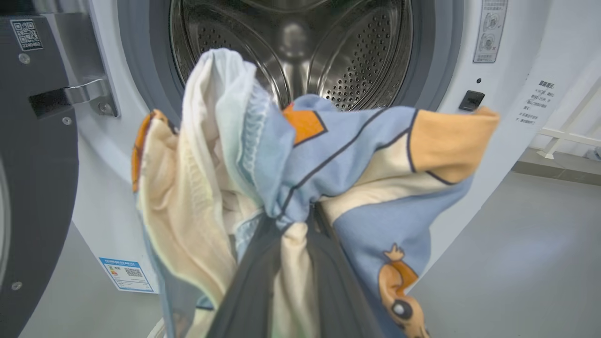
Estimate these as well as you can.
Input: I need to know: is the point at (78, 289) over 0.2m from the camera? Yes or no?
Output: yes
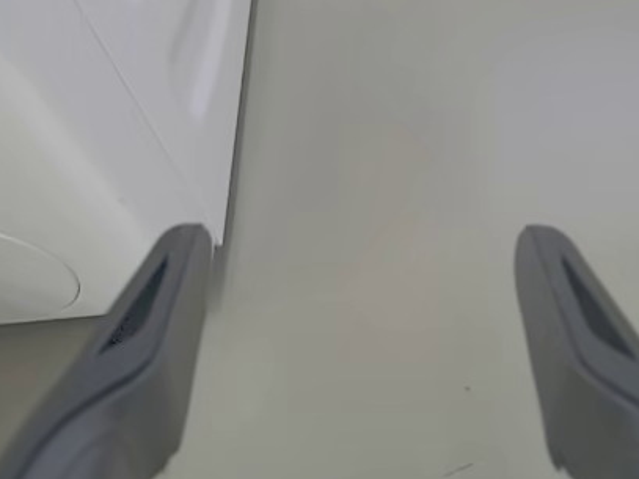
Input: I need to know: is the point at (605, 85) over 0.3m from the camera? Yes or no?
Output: yes
